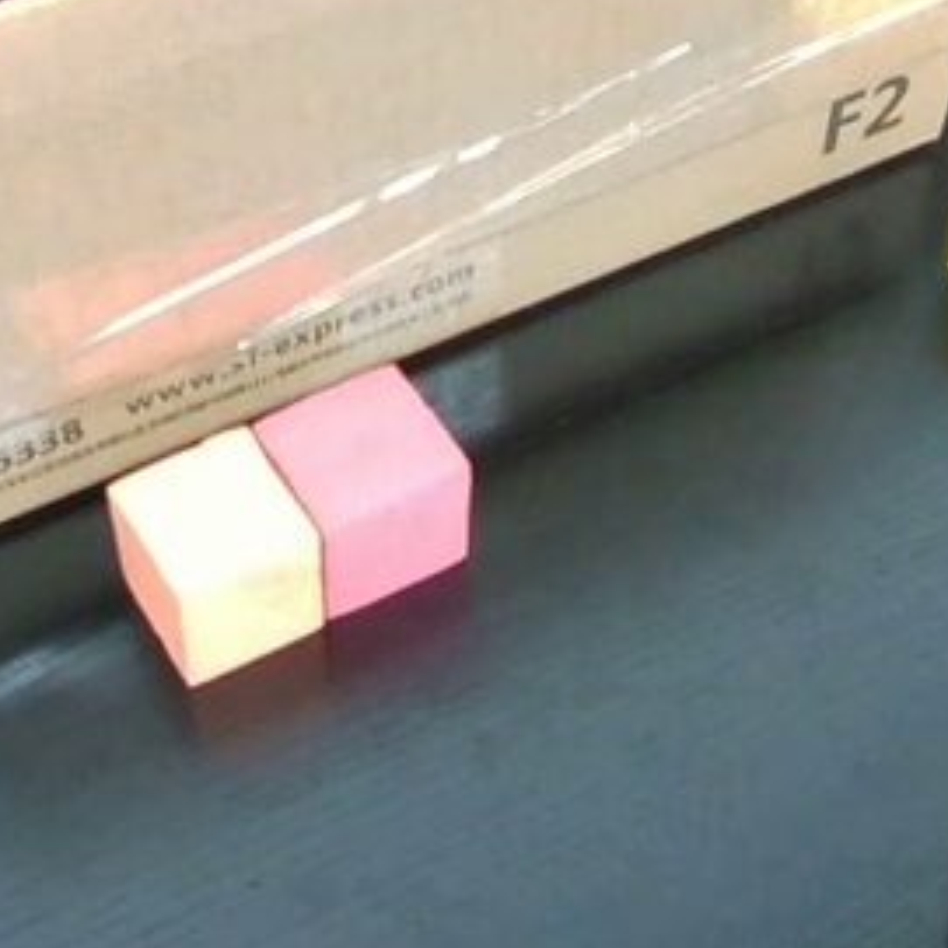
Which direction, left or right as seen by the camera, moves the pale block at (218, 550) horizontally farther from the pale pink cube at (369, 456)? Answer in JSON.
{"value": "left"}
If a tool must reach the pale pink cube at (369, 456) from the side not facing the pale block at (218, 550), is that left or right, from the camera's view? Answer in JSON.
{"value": "right"}
